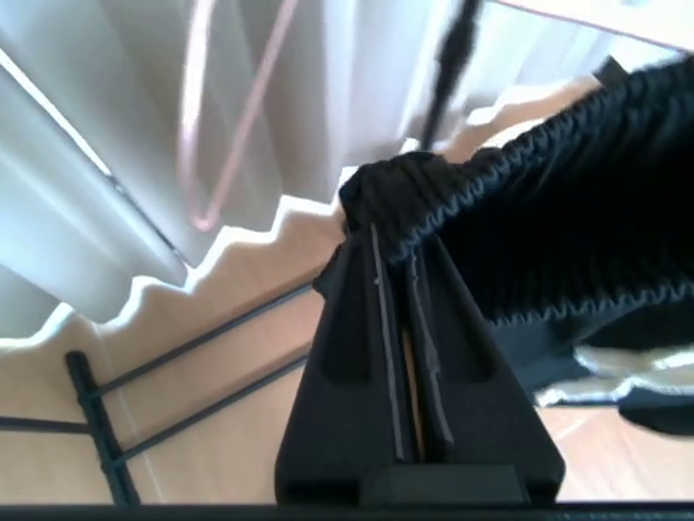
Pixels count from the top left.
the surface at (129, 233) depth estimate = 36.2 inches
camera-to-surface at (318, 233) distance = 49.5 inches
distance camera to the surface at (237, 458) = 42.8 inches
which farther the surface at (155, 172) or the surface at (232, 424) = the surface at (232, 424)
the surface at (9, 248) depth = 31.5 inches
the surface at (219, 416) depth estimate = 44.2 inches
